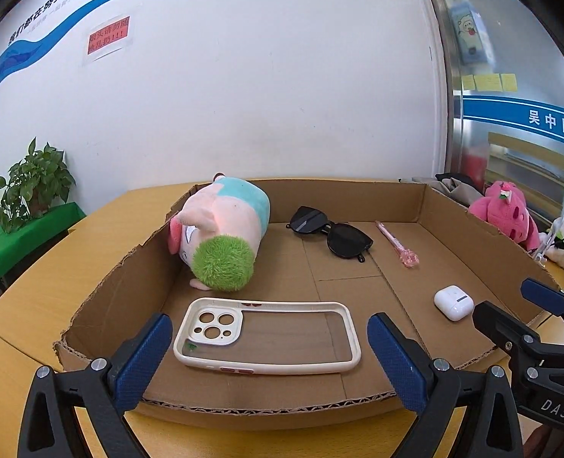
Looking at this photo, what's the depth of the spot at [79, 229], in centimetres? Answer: I'd estimate 44.9 cm.
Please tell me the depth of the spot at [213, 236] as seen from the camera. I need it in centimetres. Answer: About 20.7 cm from the camera.
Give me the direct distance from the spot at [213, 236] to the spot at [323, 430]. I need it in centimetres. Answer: Just about 18.4 cm.
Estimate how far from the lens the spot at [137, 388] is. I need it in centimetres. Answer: Roughly 5.8 cm.
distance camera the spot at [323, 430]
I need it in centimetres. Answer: I'd say 11.2 cm.
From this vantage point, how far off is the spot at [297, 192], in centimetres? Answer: Its depth is about 39.2 cm.
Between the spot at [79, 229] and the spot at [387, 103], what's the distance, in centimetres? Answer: The distance is about 110.6 cm.
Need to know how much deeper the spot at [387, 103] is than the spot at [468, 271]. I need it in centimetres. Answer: 48.1 cm behind.
